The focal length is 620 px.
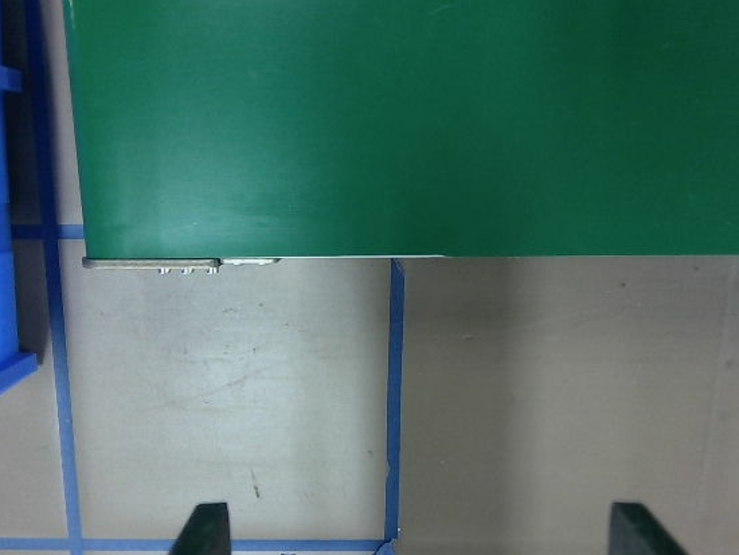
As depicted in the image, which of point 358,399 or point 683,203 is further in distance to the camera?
point 358,399

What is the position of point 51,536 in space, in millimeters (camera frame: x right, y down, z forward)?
(-241, 197, 471)

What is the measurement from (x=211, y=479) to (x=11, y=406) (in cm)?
15.3

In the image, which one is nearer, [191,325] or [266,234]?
[266,234]

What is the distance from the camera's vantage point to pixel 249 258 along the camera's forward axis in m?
0.364

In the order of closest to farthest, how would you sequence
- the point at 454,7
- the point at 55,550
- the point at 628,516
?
the point at 628,516 < the point at 454,7 < the point at 55,550

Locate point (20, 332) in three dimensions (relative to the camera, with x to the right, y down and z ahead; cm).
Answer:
(-24.7, 3.9, 44.3)

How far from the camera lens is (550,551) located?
477 mm

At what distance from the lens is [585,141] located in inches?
14.02

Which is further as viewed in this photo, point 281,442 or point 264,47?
point 281,442

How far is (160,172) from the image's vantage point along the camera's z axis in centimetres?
35.7

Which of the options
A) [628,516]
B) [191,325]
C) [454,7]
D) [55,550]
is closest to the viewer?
[628,516]

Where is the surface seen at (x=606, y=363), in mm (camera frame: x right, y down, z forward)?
(173, 63, 452)

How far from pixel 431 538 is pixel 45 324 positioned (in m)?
0.325

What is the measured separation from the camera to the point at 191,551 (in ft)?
0.395

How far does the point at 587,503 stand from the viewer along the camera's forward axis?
0.471 metres

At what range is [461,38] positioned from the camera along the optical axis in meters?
0.346

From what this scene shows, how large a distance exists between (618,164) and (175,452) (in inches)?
14.23

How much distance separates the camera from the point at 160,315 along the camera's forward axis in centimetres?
44.2

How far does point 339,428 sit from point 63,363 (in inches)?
7.99

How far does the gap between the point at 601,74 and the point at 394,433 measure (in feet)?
0.910

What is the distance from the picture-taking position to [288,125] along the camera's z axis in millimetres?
354

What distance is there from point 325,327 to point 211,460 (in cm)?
13.3
